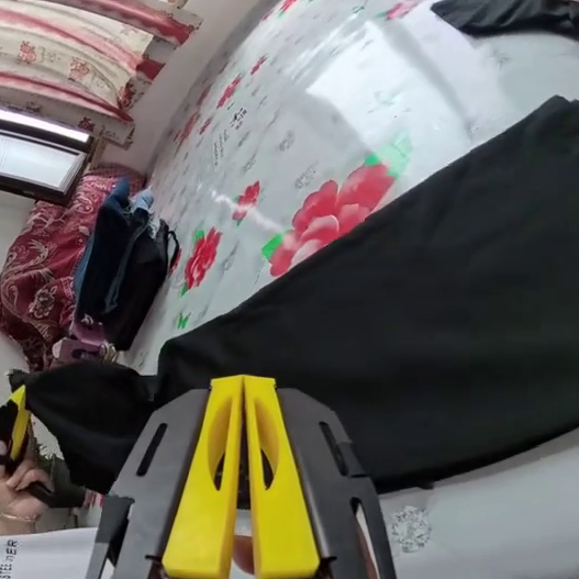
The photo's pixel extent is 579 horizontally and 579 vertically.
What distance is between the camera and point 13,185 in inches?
47.66

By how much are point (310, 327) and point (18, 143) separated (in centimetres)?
238.6

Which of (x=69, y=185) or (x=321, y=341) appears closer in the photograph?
(x=321, y=341)

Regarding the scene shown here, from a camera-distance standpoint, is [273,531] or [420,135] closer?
[273,531]

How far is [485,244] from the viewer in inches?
8.31

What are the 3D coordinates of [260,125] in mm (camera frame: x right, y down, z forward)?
(-47, -366, 658)

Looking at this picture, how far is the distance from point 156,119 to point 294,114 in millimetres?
1490

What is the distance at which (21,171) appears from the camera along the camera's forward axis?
1427 millimetres

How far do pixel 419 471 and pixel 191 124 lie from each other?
5.050ft

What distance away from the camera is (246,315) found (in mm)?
392

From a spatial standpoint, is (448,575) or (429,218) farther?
(429,218)

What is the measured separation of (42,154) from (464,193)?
2.338 meters

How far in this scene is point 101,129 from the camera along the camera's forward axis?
146.9cm

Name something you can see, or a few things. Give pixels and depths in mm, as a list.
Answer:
- black pants [467, 311]: 203 mm

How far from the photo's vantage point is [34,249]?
118.9cm

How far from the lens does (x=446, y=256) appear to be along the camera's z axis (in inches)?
9.11

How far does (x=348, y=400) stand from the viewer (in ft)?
0.786

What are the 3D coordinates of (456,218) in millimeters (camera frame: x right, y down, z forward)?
(133, -63, 236)
